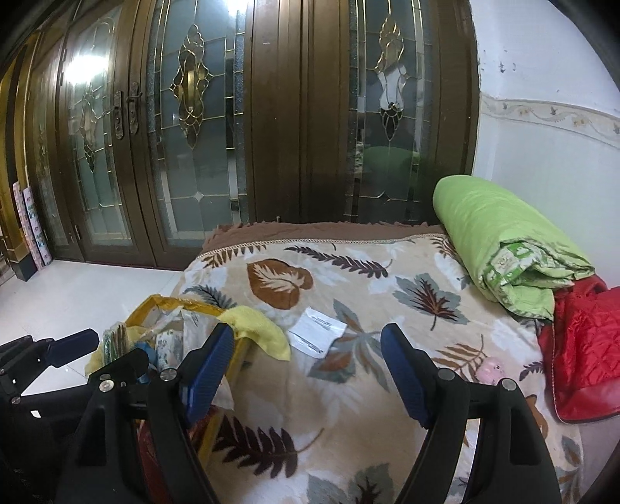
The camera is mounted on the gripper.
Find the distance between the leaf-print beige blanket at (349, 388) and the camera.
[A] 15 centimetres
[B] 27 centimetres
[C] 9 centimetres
B
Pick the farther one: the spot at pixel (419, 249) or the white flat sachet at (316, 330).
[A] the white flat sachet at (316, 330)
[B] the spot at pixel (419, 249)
B
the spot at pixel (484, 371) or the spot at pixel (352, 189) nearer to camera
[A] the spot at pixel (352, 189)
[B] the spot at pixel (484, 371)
B
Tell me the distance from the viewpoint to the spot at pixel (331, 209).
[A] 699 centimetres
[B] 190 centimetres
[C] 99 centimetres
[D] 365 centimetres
C
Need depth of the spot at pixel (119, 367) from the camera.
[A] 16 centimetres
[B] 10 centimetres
B
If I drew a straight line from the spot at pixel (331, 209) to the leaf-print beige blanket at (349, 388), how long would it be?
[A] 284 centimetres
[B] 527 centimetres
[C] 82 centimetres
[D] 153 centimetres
C
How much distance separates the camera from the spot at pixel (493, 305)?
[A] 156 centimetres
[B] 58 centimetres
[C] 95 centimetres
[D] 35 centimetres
D
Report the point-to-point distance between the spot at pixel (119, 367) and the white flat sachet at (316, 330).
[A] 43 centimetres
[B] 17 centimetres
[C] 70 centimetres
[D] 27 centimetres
D
